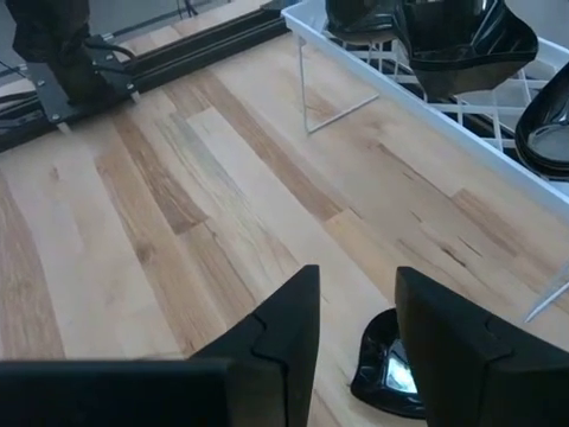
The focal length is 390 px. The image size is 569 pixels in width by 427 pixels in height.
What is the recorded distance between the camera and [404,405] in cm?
25.8

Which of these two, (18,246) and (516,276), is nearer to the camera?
(516,276)

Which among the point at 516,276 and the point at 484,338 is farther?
the point at 516,276

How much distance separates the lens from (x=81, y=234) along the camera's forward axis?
438 millimetres

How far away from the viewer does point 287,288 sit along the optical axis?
8.9cm

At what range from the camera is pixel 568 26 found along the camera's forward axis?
2.038 meters

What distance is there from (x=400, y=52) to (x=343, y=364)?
251 mm

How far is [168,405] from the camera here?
3.7 centimetres

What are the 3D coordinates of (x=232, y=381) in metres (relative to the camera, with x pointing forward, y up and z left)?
(0.036, -0.016, 0.005)

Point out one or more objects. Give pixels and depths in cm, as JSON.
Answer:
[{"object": "plate", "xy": [392, 363], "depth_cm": 27.7}]

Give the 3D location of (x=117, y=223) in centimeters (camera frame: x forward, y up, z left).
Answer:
(44.0, -1.1, 18.1)

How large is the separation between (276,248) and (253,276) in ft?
0.120

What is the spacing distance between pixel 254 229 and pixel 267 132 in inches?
6.00

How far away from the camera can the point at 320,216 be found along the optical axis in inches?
15.53

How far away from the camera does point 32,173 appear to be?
51.4 centimetres

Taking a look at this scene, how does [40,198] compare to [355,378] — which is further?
[40,198]

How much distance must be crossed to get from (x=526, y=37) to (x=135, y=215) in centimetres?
40.0

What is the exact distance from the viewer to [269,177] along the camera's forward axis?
0.442 metres
